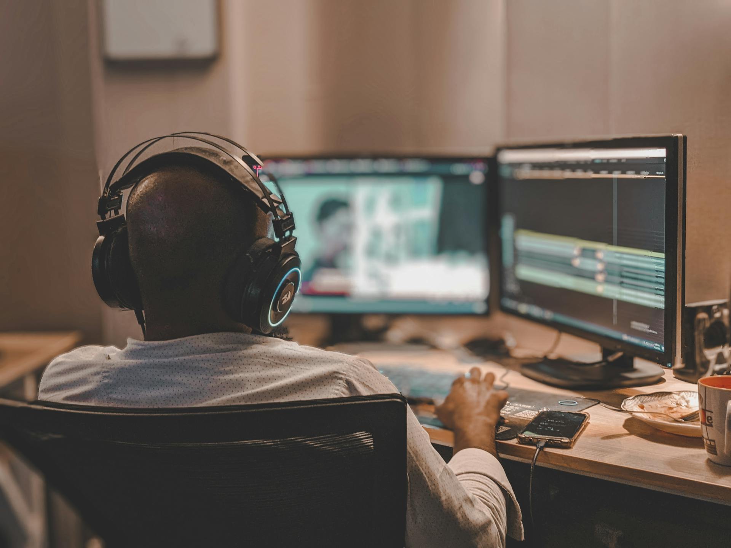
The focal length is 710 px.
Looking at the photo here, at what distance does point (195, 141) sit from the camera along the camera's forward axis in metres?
1.65

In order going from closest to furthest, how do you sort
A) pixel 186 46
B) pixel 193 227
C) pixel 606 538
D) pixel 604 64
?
pixel 193 227 → pixel 606 538 → pixel 604 64 → pixel 186 46

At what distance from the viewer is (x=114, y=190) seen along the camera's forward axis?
104cm

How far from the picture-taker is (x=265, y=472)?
76cm

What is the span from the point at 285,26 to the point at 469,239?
874 millimetres

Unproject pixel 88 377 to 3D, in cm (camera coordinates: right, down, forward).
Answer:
(-36, 13, 91)

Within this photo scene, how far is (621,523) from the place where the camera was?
1152mm

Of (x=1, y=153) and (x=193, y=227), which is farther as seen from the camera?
(x=1, y=153)

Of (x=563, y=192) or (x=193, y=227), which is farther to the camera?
(x=563, y=192)

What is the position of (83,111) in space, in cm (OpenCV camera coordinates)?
(-84, -48, 211)

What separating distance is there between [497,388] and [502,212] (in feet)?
1.75

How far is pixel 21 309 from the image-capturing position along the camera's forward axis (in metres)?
2.22

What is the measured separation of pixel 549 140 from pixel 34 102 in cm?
153

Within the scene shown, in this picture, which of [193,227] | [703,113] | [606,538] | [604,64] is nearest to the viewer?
[193,227]

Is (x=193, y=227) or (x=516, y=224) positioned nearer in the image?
(x=193, y=227)

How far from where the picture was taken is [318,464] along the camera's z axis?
30.1 inches

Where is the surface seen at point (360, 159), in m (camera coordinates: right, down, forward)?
(-0.01, -0.31, 1.91)

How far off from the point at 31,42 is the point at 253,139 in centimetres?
71

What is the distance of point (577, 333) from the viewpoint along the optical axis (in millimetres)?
1528

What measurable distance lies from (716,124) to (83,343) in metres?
1.84

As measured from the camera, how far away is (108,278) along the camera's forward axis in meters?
1.01

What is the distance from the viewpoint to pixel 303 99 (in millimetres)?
2145

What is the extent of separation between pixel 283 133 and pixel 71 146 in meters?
0.64
